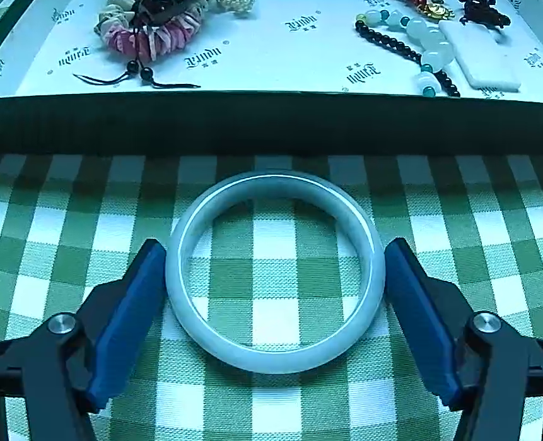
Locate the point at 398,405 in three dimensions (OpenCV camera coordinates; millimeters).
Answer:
(38, 59, 108)

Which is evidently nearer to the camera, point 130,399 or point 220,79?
point 130,399

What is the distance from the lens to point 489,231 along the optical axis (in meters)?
0.14

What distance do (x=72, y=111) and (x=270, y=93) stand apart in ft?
0.23

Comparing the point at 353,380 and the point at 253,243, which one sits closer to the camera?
the point at 353,380

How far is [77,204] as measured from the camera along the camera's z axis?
0.14 metres

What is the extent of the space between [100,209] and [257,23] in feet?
0.42

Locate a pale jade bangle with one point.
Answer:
(275,272)

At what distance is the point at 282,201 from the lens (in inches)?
5.56

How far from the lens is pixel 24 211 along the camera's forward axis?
13.3 cm

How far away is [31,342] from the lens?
69mm

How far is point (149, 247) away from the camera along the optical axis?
11.2 centimetres

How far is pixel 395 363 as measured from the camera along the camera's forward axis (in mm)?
115

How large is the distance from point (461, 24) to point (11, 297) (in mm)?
265

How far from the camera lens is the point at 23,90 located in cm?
16.2

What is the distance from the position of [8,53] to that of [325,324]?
18.9 cm

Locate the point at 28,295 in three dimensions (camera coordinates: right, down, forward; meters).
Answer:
(-0.086, 0.031, 0.118)

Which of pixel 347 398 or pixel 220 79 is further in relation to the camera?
pixel 220 79

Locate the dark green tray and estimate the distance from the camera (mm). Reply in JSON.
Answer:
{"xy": [291, 120], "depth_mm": 130}
